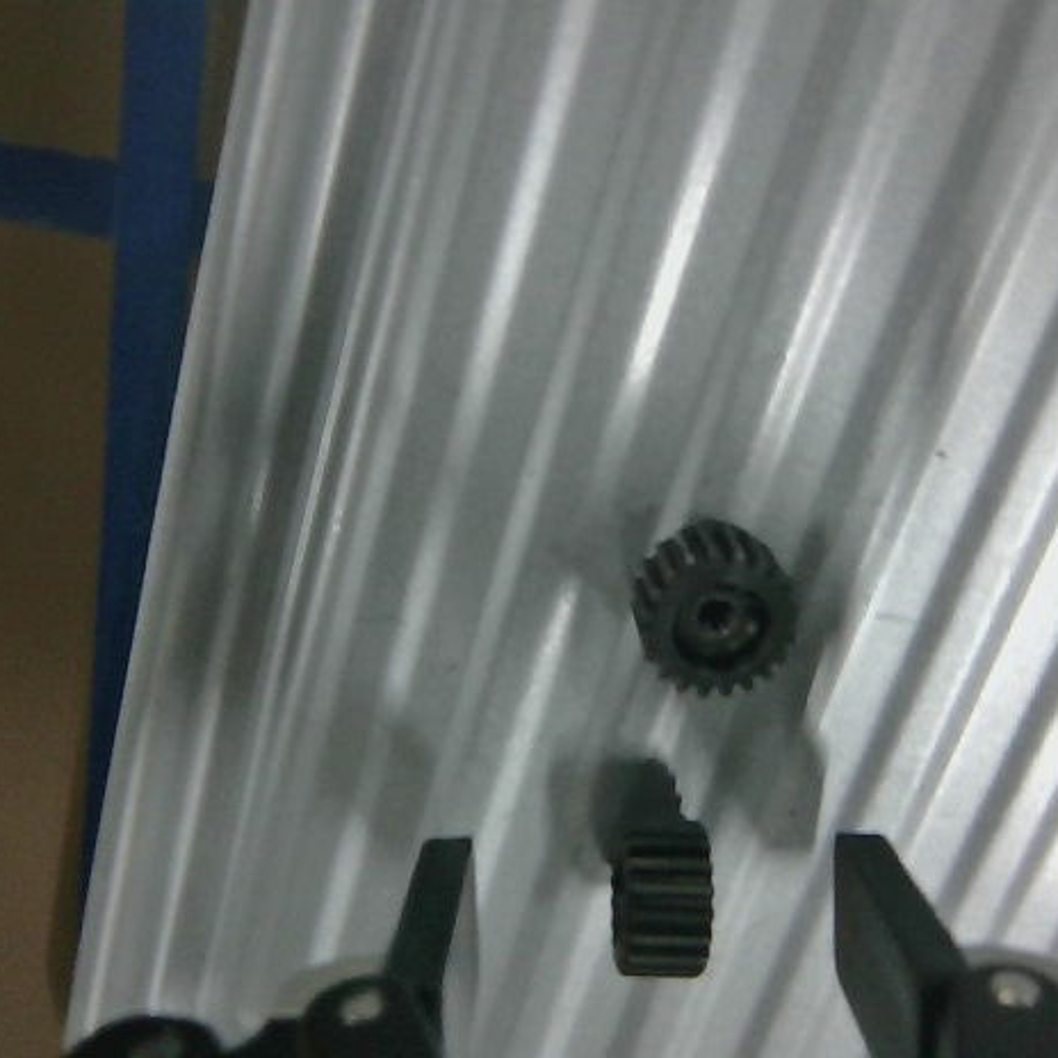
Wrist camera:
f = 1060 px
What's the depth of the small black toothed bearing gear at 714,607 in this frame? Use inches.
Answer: approx. 5.6 in
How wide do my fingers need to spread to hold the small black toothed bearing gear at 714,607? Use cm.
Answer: approx. 2.1 cm
